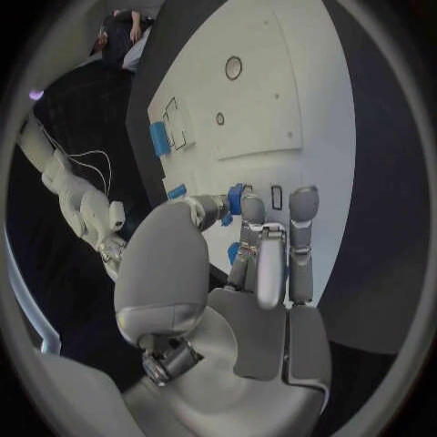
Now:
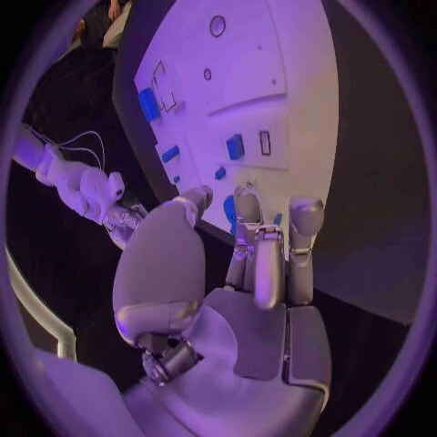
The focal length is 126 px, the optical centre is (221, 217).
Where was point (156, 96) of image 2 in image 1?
[167, 131]
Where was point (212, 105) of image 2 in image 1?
[223, 151]
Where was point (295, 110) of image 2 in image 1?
[310, 166]
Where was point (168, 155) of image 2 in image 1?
[175, 192]
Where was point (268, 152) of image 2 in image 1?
[279, 207]
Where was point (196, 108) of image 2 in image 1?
[206, 152]
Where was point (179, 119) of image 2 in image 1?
[189, 159]
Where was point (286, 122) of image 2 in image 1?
[300, 177]
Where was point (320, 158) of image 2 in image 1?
[332, 215]
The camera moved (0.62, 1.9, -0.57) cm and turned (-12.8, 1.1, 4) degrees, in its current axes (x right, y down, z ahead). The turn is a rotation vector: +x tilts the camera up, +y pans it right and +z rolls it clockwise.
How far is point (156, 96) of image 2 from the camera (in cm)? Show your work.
Match in image 1: (167, 131)
Lens distortion: too large to triangulate
Depth by eye ≈ 19.3 cm
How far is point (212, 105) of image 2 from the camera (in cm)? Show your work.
Match in image 1: (223, 151)
Lens distortion: too large to triangulate
Depth by eye ≈ 14.1 cm
